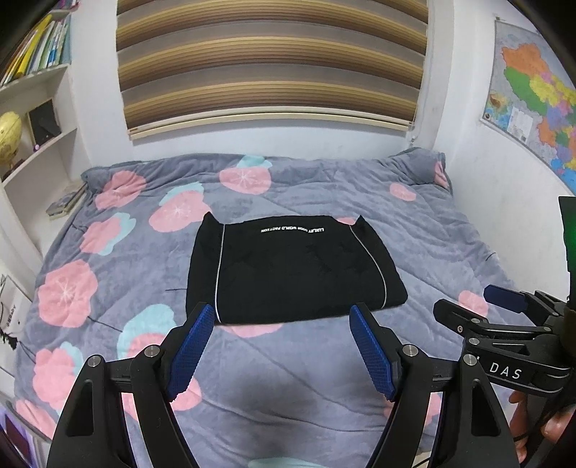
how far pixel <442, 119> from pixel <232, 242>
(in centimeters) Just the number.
106.3
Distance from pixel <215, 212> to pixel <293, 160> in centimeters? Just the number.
45.9
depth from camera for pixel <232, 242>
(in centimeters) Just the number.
58.2
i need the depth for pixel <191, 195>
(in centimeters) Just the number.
80.8
